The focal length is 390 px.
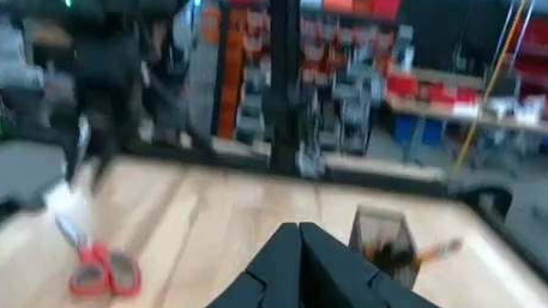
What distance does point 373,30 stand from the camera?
6.991 ft

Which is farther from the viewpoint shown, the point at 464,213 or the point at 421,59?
the point at 421,59

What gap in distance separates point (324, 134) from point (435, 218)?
1.638 m

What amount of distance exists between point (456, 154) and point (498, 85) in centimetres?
87.1

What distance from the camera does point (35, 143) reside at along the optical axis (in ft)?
2.395

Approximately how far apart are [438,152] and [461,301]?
339.4cm

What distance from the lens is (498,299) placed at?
19.08 inches

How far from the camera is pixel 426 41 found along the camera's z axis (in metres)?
3.798

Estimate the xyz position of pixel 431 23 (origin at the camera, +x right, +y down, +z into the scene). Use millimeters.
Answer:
(1471, -1225, 3762)

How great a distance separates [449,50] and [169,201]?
3.863 m

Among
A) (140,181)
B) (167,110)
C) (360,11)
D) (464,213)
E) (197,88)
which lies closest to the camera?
(167,110)

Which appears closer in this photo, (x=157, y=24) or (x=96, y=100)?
(x=96, y=100)

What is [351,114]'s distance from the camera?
2.248 metres

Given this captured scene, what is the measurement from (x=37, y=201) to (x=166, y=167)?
236 millimetres

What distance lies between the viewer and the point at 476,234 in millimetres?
645

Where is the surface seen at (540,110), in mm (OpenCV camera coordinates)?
(1586, -255, 2382)

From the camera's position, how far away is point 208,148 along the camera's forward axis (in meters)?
0.746

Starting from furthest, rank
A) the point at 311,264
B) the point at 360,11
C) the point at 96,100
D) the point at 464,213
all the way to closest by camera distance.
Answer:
the point at 360,11 > the point at 464,213 > the point at 96,100 > the point at 311,264

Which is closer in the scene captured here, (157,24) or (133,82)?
(133,82)

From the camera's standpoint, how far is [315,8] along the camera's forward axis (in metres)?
2.125

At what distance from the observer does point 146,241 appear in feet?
1.588

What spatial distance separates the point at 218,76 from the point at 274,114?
73.89 inches

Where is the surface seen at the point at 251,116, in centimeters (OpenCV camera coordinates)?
(-14.8, -23.3, 247.7)
